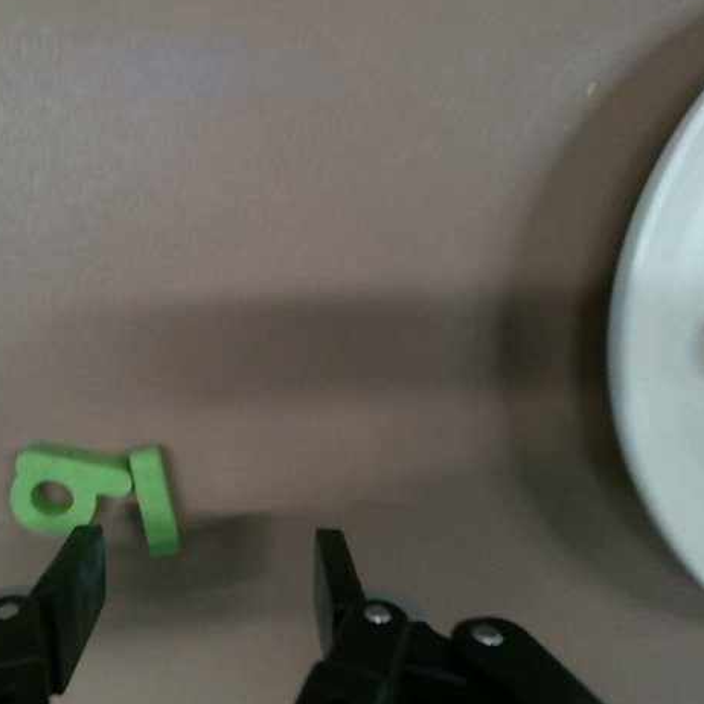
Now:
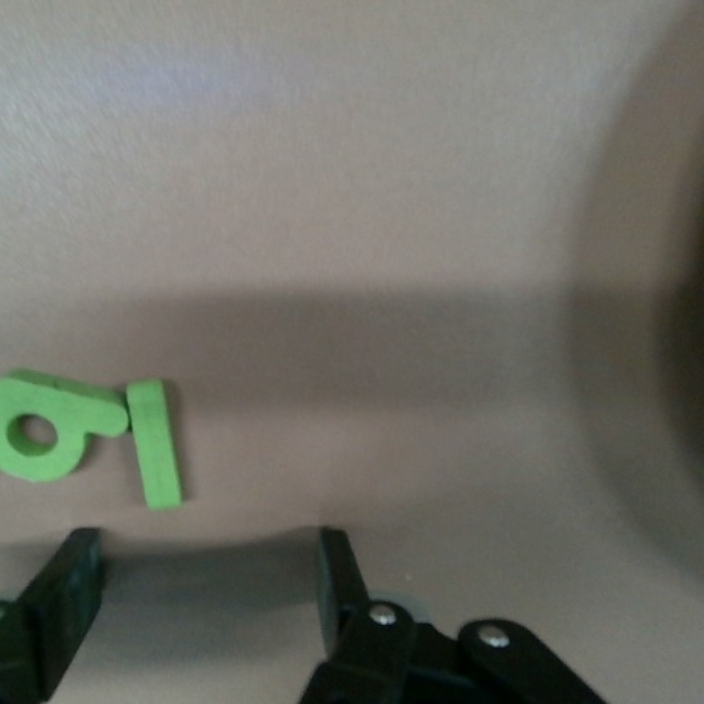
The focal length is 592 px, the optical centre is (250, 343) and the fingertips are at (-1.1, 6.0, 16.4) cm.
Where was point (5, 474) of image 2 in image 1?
[29, 531]
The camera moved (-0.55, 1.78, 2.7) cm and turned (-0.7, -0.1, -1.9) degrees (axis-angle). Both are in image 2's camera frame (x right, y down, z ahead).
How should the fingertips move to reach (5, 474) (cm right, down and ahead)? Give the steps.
Match in image 1: (29, 531)
Lens distortion: small
With the camera's turn undone = (29, 531) rotated by (0.7, 0.1, 1.9) degrees = (25, 516)
Shift in y = 516 - 474 = 42 px
Pixels from centre = 516 - 343 = 173 px
Depth = (focal length · move down - pixels from centre · move ahead) / shift = (592 · 1.78 - 173 · 2.7) / 42 = (1053.76 - 467.1) / 42 = 586.66 / 42 = 14.0 cm
Right of the camera = (x - centre x) · depth / focal length = (5 - 250) · 14.0 / 592 = -5.8 cm
Down from the camera = (y - centre y) · depth / focal length = (474 - 343) · 14.0 / 592 = 3.1 cm
Offset = (right, down, depth) - fingertips = (-5.8, 3.1, 14.0) - (-1.1, 6.0, 16.4) = (-4.7, -2.9, -2.4) cm
Would the fingertips close on that exact spot? no
